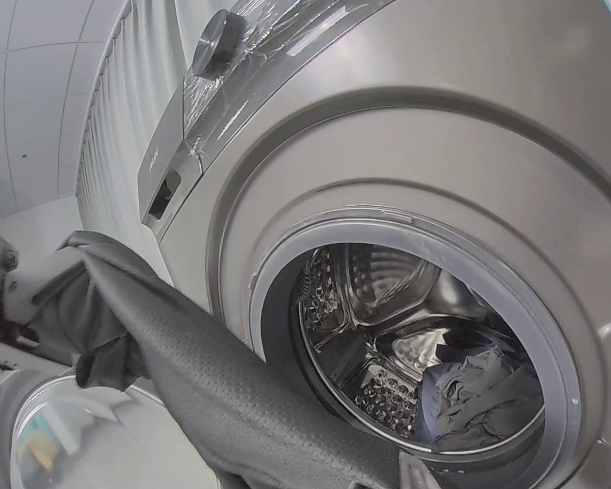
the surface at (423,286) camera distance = 45.5cm
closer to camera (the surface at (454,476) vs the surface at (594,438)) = the surface at (594,438)
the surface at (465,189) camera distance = 13.2cm
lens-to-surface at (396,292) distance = 50.1cm
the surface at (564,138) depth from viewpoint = 8.9cm
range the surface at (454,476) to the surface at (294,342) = 26.0cm
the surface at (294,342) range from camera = 34.6cm
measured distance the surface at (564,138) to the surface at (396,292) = 44.0cm
